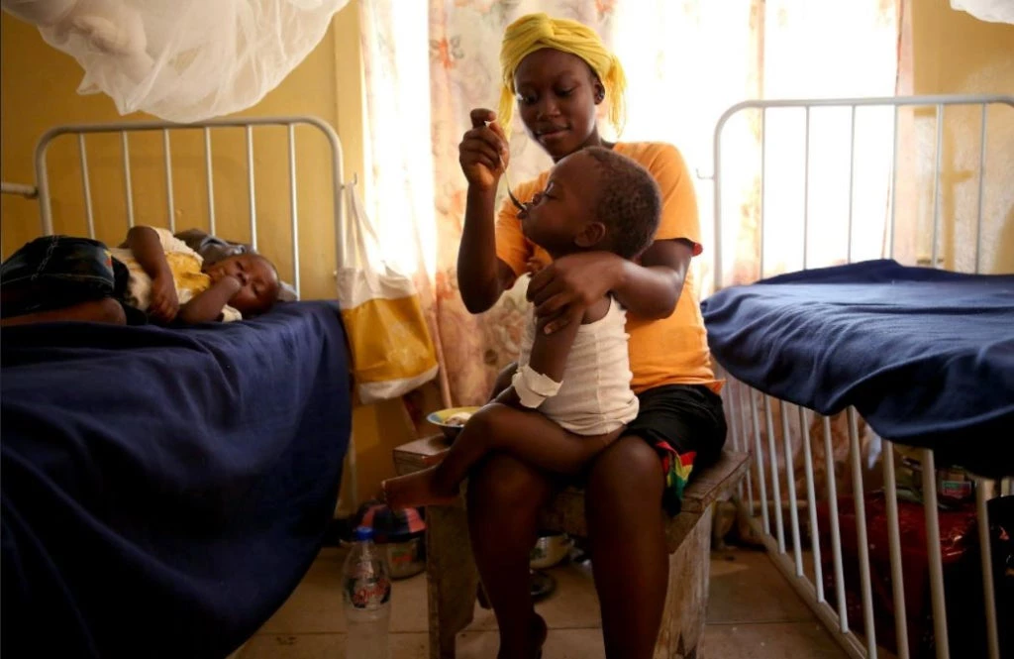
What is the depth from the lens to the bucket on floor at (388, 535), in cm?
163.9
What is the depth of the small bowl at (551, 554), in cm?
168.2
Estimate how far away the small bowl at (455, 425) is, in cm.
135.4
